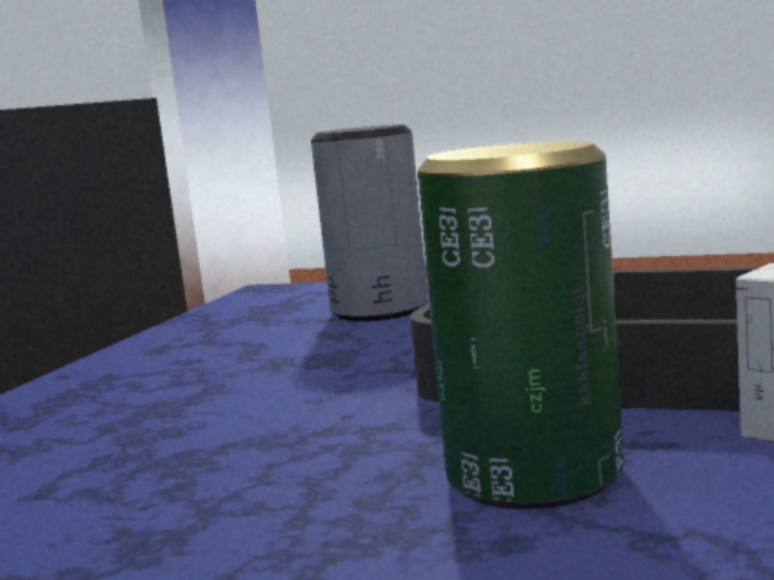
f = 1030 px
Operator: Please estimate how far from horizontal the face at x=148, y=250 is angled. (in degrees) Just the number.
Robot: 90
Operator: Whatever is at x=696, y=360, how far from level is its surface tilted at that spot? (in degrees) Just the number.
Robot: 90
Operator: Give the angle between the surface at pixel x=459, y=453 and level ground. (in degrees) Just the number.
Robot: 90
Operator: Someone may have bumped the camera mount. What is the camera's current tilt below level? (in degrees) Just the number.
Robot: 11
